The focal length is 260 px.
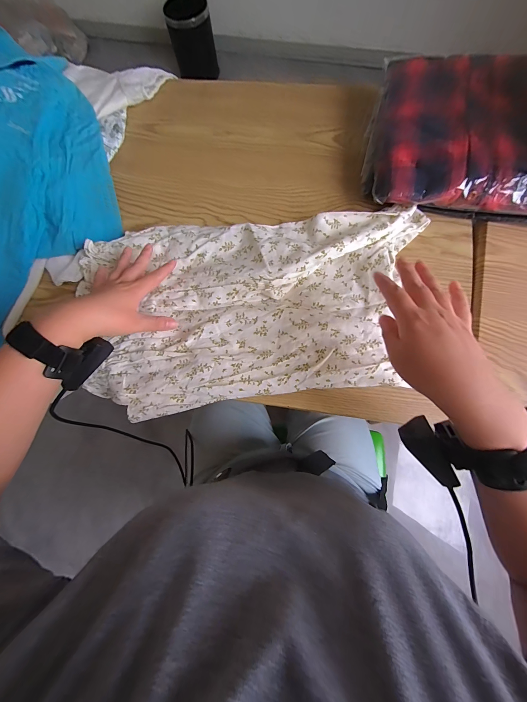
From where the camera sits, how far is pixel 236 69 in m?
1.913

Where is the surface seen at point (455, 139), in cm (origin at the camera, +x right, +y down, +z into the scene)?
(26.2, -28.9, 35.7)

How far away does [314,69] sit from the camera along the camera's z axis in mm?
2008

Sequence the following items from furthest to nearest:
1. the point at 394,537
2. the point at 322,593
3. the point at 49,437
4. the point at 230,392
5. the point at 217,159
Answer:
the point at 49,437
the point at 217,159
the point at 230,392
the point at 394,537
the point at 322,593

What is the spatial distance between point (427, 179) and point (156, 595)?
525 mm

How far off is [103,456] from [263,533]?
3.795ft

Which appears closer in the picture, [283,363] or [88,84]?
[283,363]

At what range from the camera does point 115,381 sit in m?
0.357

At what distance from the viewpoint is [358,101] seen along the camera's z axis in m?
0.475

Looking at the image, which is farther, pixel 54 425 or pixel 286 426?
pixel 54 425

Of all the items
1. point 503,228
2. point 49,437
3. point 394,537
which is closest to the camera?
point 394,537

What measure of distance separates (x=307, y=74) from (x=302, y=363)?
8.791 feet

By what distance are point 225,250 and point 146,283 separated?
0.416ft

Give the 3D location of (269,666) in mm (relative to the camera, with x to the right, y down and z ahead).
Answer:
(3, 163, 135)

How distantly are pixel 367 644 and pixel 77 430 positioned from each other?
47.80 inches

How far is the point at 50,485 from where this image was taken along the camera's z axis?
102.0cm

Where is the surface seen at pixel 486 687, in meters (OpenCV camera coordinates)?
(0.117, 0.176, 0.137)

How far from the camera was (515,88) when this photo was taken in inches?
14.62

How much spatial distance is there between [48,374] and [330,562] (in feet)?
1.003

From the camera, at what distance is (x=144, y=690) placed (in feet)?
0.416

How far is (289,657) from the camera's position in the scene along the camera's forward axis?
0.455 ft

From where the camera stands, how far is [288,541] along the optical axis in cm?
20.3
